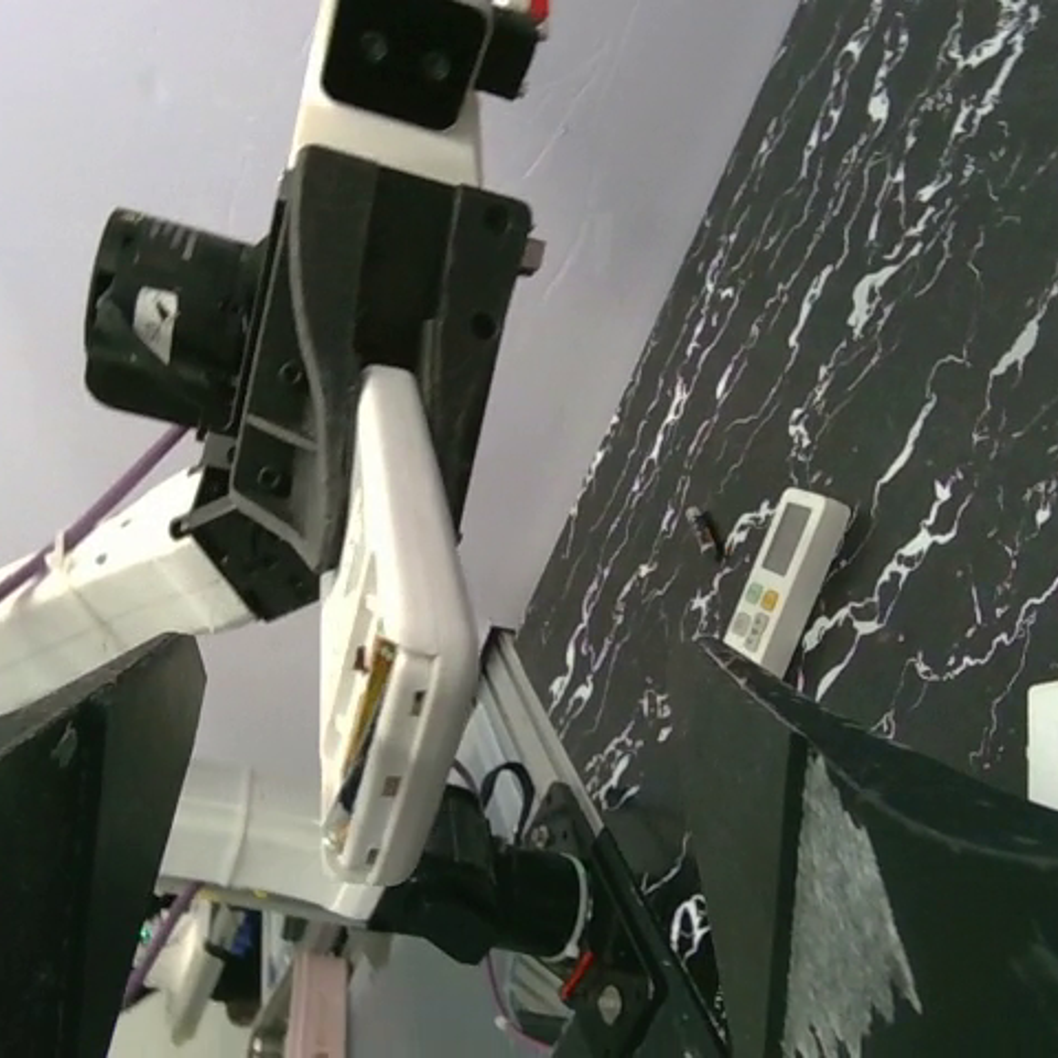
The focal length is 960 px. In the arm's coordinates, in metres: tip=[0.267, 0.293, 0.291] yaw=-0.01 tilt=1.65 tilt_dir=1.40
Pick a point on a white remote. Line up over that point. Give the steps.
White remote: at (812, 519)
Where the gripper would land: (429, 651)
Gap right in the picture ≈ -0.095 m (as if seen from straight overhead; perspective puts the point's pixel right of the landing spot)
Gap up in the picture ≈ 0.275 m
Picture right, in the arm's axes = (cos(yaw), sin(yaw)) = (cos(-0.01), sin(-0.01)) = (1.000, -0.010)
Picture up, in the arm's axes = (-sin(yaw), cos(yaw)) = (0.010, 1.000)
Move = gap right * picture right + gap up * picture up = -0.095 * (1.000, -0.010) + 0.275 * (0.010, 1.000) = (-0.092, 0.276) m
New position = tip + move = (0.267, 0.293) + (-0.092, 0.276) = (0.175, 0.569) m
Distance to move = sqrt((-0.092)^2 + 0.276^2) = 0.291 m
Lined up to begin with (within 0.02 m)? 0.291 >= 0.02, so no
